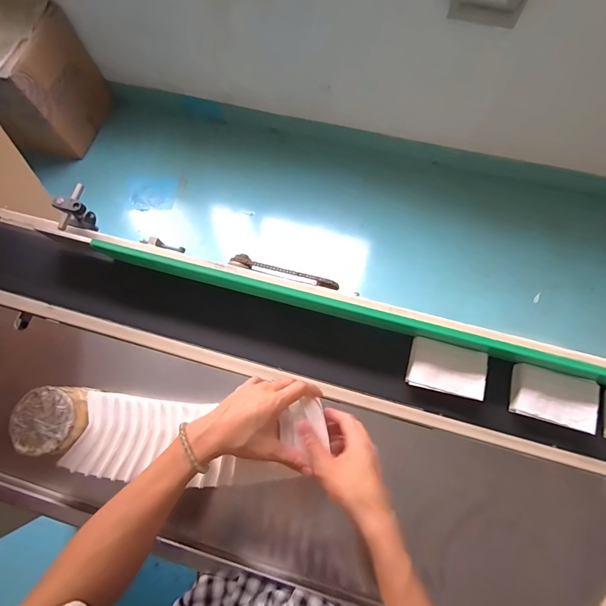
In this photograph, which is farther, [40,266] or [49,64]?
[49,64]

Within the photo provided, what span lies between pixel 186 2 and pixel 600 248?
2287 millimetres

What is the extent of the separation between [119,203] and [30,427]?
1485mm

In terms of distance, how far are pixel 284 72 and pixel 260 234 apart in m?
0.89

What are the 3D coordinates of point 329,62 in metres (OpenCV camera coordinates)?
(0.120, -1.085, 1.556)

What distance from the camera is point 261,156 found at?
1.92 metres

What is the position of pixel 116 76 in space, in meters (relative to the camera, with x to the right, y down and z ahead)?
(-0.970, -1.179, 1.789)

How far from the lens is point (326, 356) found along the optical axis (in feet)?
2.60

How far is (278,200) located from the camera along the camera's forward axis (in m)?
2.10

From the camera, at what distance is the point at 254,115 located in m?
1.77

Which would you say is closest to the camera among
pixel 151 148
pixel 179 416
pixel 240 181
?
pixel 179 416

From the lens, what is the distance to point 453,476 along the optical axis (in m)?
0.49

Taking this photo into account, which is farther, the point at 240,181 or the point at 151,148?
the point at 240,181

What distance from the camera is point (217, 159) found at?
183.1 centimetres

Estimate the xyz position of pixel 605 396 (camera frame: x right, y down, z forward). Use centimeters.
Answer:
(44.6, 13.8, 50.8)

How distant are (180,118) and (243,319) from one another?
4.490ft

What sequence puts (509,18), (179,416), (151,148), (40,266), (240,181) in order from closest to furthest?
(179,416), (40,266), (509,18), (151,148), (240,181)

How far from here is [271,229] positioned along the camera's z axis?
7.202ft

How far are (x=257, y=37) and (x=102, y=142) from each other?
0.86 metres

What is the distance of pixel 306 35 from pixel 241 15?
285 mm

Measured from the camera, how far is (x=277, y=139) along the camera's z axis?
187.1 centimetres

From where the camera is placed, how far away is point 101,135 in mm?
1657

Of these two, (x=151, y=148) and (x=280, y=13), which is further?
(x=151, y=148)
